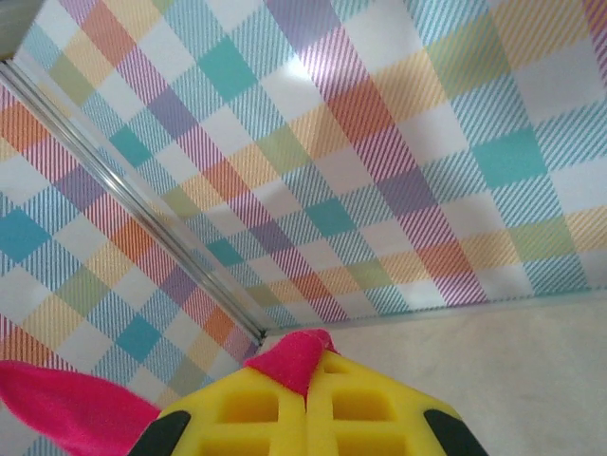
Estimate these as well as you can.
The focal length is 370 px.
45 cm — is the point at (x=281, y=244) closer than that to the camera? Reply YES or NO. NO
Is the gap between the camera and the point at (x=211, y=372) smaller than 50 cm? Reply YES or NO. NO
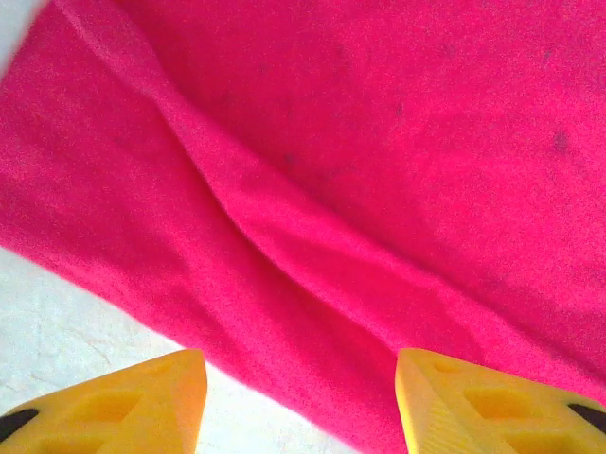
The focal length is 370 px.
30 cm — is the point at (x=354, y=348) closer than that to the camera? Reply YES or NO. YES
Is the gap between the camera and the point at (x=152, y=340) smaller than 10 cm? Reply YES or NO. NO
